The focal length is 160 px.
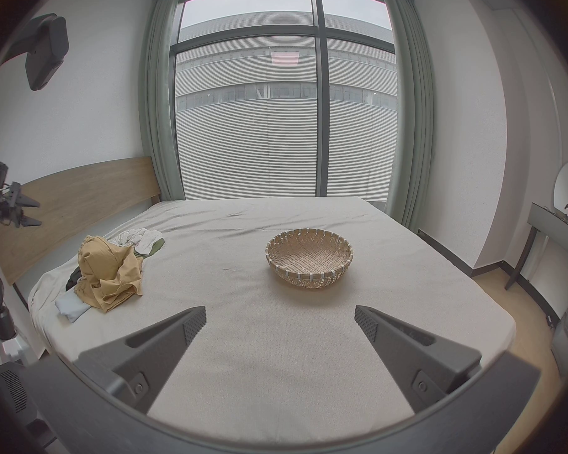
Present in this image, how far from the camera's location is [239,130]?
1.317 m

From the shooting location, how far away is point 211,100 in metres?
1.188

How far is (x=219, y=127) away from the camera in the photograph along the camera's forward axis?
51.00 inches

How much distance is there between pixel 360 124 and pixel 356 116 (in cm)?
8.1

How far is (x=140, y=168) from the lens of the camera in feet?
3.551

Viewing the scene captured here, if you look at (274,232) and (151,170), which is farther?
(151,170)

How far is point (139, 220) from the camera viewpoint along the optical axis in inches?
37.01

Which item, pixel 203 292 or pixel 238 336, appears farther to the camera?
pixel 203 292

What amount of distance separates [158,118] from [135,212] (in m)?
0.864

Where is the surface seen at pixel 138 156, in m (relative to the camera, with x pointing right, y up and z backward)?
(-1.363, 0.663, -1.121)

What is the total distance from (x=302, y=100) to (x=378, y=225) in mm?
1251

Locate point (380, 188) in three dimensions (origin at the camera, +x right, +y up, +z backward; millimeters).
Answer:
(941, 372, -1429)

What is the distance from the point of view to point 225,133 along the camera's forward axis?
131.7 cm

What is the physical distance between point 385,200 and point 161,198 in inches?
89.28

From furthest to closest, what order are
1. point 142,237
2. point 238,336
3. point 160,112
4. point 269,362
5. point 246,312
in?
point 160,112 → point 142,237 → point 246,312 → point 238,336 → point 269,362

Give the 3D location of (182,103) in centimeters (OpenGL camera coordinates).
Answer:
(-98.1, 120.1, -117.0)

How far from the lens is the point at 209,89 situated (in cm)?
114.0

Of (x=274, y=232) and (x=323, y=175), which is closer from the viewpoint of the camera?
(x=274, y=232)

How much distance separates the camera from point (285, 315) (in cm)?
35.8

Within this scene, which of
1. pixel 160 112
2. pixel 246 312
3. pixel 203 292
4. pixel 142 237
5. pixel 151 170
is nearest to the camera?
pixel 246 312

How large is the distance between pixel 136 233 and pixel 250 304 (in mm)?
708

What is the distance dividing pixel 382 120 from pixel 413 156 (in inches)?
17.15

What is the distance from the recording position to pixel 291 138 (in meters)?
1.366
